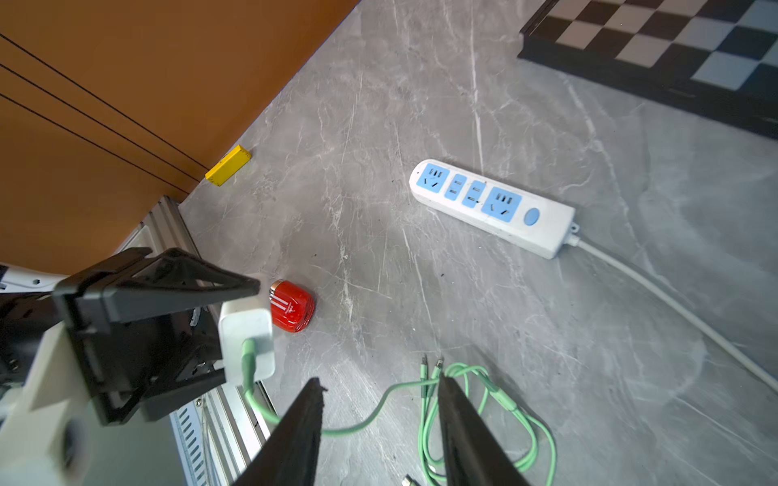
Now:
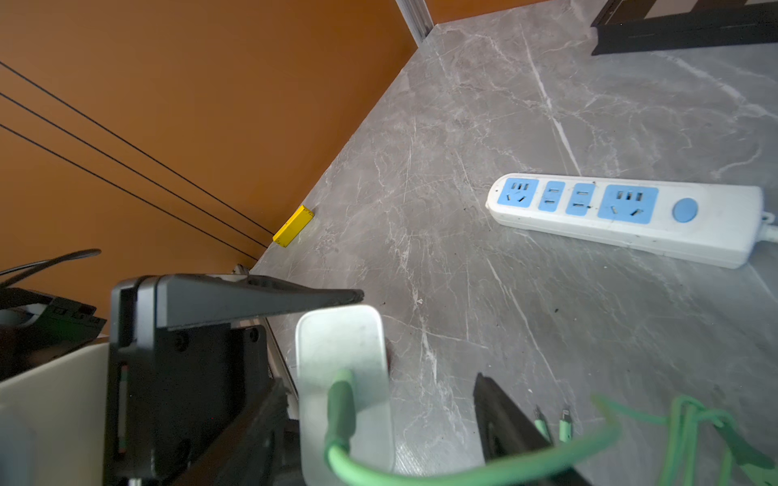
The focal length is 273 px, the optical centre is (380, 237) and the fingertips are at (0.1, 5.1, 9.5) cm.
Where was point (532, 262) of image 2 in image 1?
[434, 236]
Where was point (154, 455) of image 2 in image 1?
[127, 379]
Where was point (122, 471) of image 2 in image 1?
[104, 389]
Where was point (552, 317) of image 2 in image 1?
[438, 280]
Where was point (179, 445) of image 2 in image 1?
[141, 371]
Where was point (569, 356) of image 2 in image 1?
[443, 307]
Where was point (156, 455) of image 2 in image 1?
[128, 379]
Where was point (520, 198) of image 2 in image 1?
[433, 184]
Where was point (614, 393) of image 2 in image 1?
[463, 333]
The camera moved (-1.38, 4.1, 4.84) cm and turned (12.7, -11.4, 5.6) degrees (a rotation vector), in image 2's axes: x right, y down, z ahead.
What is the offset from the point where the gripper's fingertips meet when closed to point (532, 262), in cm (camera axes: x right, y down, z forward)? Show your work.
Same point in image 1: (434, 236)
Lens distortion: small
Corrected for the turn = (434, 236) rotated by (-12.7, 11.4, -5.6) degrees = (498, 291)
Disparity in x = 498 - 532 = -34 px
Pixels from centre = 498 - 380 = 118 px
Depth = (focal length * move right - pixels from centre * move ahead) / disparity = (273 * (-1.38) - 118 * 4.84) / (-34) = (-376.74 - 571.12) / (-34) = -947.86 / (-34) = 27.9 cm
Right of the camera ≈ 15.6 cm
Down from the camera ≈ 2.4 cm
From the fingertips = (right, down, depth) - fingertips = (15.6, 2.4, 27.9) - (0.1, 5.1, 9.5) = (15.5, -2.7, 18.4) cm
Between the fingers? no
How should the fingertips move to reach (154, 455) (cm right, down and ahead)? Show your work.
Same point in image 1: (127, 379)
Lens distortion: small
Corrected for the turn = (127, 379) rotated by (-12.7, 11.4, -5.6) degrees = (202, 460)
Disparity in x = 202 - 154 = 48 px
Pixels from centre = 202 - 380 = -178 px
Depth = (focal length * move right - pixels from centre * move ahead) / disparity = (273 * (-1.38) - (-178) * 4.84) / 48 = (-376.74 - (-861.52)) / 48 = 484.78 / 48 = 10.1 cm
Right of the camera ≈ -8.3 cm
Down from the camera ≈ 7.6 cm
From the fingertips = (right, down, depth) - fingertips = (-8.3, 7.6, 10.1) - (0.1, 5.1, 9.5) = (-8.4, 2.5, 0.6) cm
Between the fingers? no
